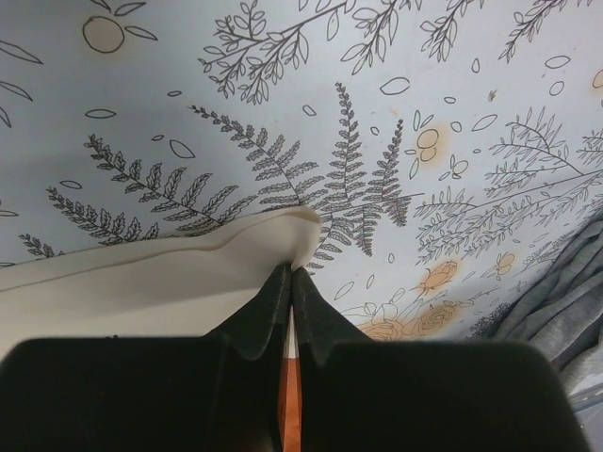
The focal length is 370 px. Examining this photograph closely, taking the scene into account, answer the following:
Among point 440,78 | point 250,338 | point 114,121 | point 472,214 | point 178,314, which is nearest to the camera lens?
point 250,338

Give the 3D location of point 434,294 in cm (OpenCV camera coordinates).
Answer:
(7.6, 3.5, 19.9)

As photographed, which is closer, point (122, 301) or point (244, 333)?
point (244, 333)

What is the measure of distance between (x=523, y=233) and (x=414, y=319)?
0.241 feet

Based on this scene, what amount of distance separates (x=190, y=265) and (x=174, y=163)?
3.9 centimetres

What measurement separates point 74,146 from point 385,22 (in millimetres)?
92

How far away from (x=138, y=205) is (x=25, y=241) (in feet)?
0.111

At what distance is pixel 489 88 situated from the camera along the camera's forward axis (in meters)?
0.130

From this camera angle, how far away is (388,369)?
0.032 m

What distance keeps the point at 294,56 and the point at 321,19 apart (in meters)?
0.012

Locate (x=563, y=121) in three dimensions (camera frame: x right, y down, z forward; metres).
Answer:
(0.112, -0.045, 0.152)

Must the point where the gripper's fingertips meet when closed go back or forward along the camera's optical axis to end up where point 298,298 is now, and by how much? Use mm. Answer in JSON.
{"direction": "back", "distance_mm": 44}

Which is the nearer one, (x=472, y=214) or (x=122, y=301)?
(x=122, y=301)

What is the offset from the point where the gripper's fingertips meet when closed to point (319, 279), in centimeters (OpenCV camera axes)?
(1.3, 0.4, 1.1)

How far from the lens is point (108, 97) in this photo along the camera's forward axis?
0.093 m

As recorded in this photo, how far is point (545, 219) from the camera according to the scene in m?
0.191

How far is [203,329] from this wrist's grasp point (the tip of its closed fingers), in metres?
0.044

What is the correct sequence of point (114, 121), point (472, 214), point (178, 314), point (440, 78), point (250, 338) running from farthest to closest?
point (472, 214), point (178, 314), point (440, 78), point (114, 121), point (250, 338)

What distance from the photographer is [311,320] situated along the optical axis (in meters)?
0.088

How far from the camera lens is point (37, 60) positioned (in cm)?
8.4

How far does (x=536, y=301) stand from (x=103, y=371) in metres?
0.259

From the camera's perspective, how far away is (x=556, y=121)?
15.0 centimetres

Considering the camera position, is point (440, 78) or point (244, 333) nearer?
point (244, 333)

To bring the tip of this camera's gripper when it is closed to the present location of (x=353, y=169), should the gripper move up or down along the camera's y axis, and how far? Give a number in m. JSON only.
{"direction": "up", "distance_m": 0.039}

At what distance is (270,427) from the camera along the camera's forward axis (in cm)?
6.9

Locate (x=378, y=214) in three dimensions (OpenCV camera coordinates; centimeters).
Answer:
(3.4, -0.6, 14.9)

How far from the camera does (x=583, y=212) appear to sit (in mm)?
199
